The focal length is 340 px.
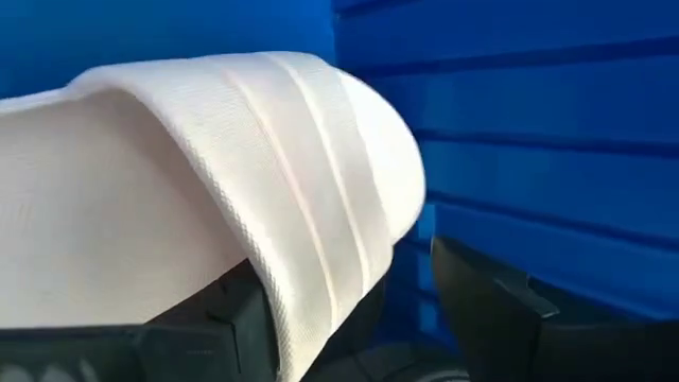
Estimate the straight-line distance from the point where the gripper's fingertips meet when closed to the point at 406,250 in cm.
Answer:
9.1

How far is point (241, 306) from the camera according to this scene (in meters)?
0.062

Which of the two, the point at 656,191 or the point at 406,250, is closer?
the point at 656,191

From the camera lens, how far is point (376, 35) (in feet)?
0.554

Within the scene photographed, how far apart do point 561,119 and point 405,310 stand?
0.439 feet

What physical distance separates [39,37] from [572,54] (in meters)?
0.177

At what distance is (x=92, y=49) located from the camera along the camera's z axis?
0.394ft

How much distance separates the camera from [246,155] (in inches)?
3.20

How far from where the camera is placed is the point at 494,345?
7.4cm

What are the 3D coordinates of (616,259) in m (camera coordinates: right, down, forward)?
(0.102, 0.026, 0.125)

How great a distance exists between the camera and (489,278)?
7.6 cm

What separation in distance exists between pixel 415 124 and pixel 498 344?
4.47 inches

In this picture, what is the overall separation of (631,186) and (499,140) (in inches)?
1.82

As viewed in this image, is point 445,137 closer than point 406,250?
Yes

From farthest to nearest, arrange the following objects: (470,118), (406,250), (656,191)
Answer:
(406,250)
(470,118)
(656,191)

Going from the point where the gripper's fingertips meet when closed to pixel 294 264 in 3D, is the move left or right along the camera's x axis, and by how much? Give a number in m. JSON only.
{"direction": "left", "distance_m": 0.021}

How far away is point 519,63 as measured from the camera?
0.425 ft

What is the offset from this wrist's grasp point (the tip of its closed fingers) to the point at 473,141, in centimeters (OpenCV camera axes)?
(4.8, -3.9, 4.0)

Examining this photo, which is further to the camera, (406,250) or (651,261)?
(406,250)

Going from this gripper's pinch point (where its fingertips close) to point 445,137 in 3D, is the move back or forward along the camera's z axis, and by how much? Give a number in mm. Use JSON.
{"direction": "forward", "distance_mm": 49}

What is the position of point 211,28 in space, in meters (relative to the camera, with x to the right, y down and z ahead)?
(-0.054, -0.068, 0.147)

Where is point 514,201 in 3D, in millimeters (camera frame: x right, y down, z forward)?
(73, 5, 144)

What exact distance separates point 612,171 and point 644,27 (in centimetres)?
4.5

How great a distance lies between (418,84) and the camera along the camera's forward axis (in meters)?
0.160

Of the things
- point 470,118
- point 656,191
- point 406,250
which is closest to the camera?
point 656,191

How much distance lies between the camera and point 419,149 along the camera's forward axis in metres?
0.168

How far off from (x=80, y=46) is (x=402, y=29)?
0.127m
